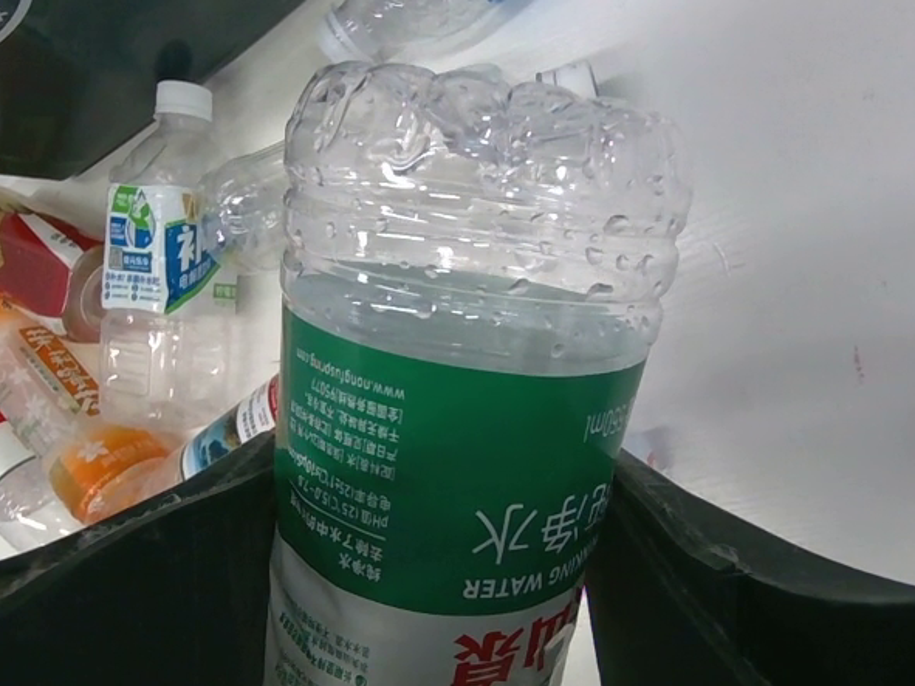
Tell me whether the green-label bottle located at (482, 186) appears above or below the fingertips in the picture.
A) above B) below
A
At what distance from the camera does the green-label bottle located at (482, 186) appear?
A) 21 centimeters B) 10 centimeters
B
